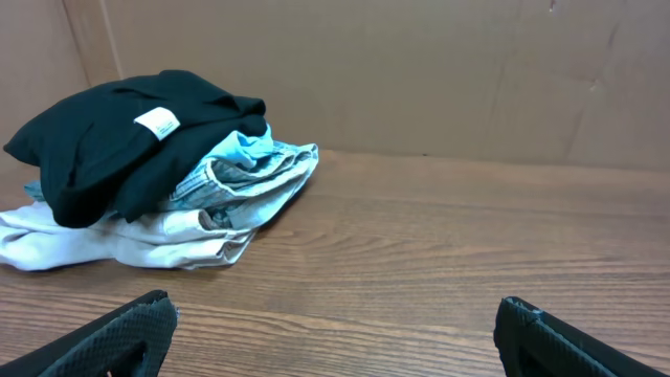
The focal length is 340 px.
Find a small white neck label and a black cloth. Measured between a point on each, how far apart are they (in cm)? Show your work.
Small white neck label: at (157, 119), depth ≈ 31.5 cm
Black cloth: at (110, 169), depth ≈ 28.1 cm
Gap in the image plane ≈ 5.2 cm
Depth gap = 31.5 - 28.1 = 3.4 cm
Total distance = sqrt(gap in the image plane^2 + depth gap^2) = sqrt(5.2^2 + 3.4^2) = 6.2 cm
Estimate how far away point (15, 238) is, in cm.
34.6
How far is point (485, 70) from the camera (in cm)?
53.9
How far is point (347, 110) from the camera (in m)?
0.597
